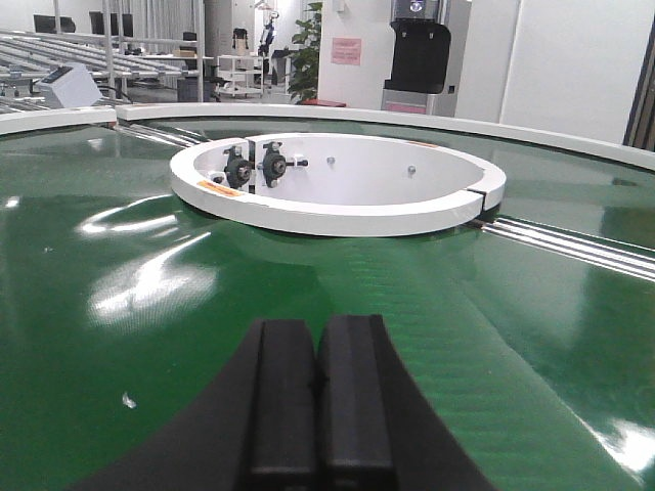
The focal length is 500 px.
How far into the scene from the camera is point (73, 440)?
0.32 m

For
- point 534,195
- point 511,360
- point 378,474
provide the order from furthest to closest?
point 534,195 > point 511,360 > point 378,474

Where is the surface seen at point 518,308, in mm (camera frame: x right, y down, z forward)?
(206, 89, 519)

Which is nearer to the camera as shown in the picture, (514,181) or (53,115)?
(514,181)

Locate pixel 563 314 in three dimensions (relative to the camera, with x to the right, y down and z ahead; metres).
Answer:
(0.249, 0.094, 0.513)

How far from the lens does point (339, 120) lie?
1.67 m

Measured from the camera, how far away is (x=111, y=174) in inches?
35.17

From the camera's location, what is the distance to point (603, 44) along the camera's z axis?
302.6cm

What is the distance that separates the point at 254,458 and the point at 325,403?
0.02 meters

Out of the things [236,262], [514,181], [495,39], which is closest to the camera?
[236,262]

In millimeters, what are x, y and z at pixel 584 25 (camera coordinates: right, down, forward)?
(1607, -1186, 3045)

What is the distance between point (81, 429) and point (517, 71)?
351.9cm

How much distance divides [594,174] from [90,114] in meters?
1.23

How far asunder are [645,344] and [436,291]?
0.19 m

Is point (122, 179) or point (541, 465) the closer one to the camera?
point (541, 465)

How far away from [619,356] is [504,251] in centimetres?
23.6

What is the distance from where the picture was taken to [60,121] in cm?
125.1

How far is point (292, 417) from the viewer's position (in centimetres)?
8.9

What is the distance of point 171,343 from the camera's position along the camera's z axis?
42.1 cm

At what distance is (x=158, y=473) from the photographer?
71 millimetres

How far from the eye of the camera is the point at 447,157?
1.08 m

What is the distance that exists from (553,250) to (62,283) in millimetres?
598

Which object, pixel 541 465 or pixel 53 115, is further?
pixel 53 115
